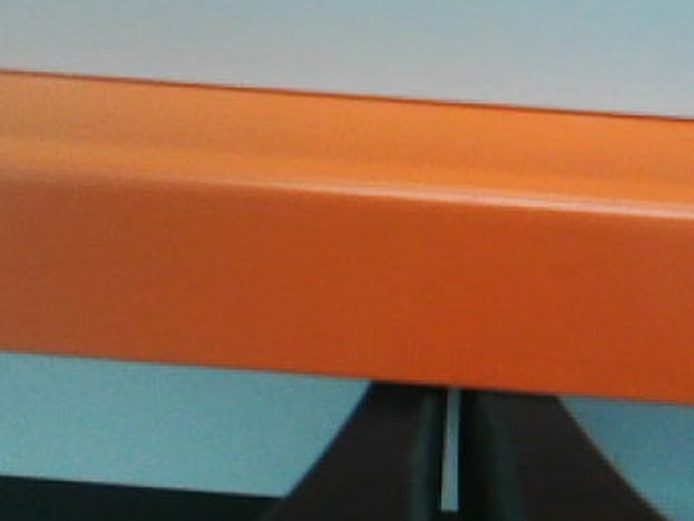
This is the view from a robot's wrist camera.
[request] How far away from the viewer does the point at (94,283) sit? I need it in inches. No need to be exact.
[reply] approx. 4 in
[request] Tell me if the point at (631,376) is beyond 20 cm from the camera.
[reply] no
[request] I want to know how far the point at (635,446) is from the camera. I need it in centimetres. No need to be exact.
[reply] approx. 16 cm
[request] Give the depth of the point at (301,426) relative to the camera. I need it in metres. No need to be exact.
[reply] approx. 0.16 m
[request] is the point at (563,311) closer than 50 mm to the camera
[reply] no
